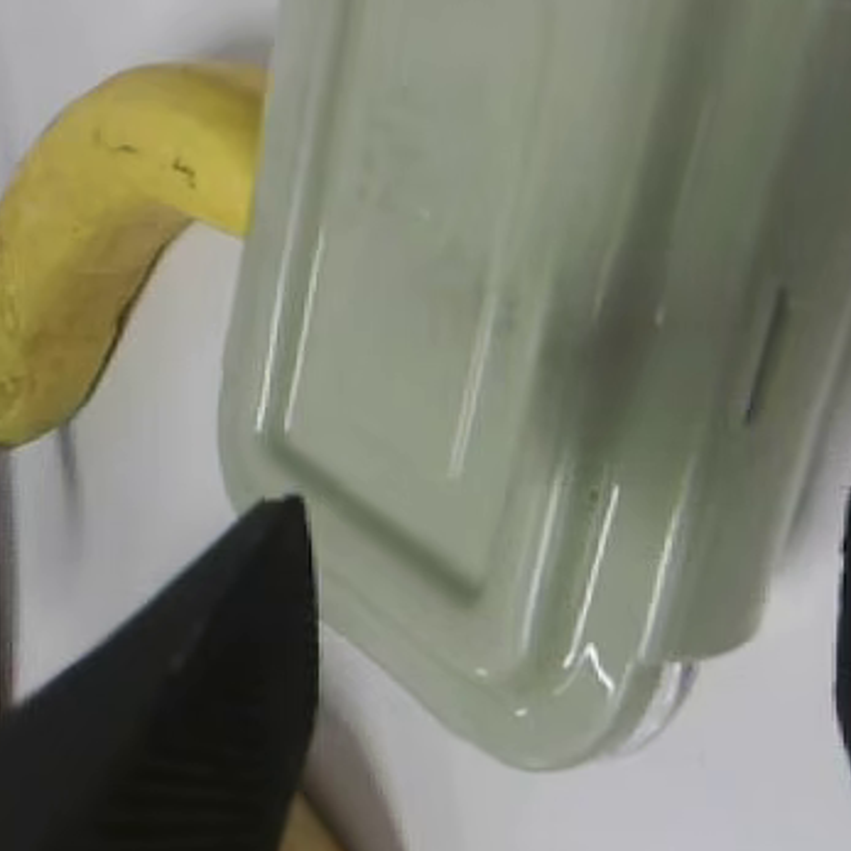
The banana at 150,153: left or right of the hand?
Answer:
The answer is left.
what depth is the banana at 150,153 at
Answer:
The camera is 26.2 centimetres from the banana at 150,153.
